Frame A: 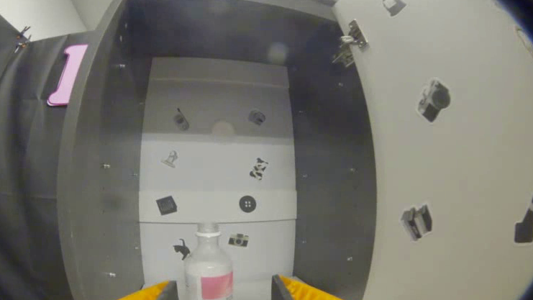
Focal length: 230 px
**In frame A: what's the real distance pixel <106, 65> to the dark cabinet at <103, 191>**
0.195 m

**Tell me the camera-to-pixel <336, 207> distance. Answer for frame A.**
0.400 m

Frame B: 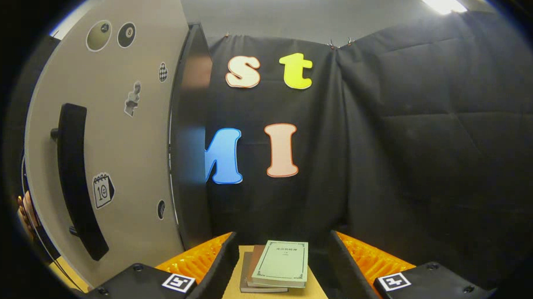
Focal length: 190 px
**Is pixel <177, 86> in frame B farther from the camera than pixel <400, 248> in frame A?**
Yep

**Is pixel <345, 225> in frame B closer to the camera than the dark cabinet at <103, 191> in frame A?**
Nope

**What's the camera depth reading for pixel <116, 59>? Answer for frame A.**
0.261 m

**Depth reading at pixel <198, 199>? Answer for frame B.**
0.558 m

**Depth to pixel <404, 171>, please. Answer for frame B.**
0.579 m

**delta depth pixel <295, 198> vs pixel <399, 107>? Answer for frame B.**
0.260 m

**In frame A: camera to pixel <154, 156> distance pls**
0.486 m

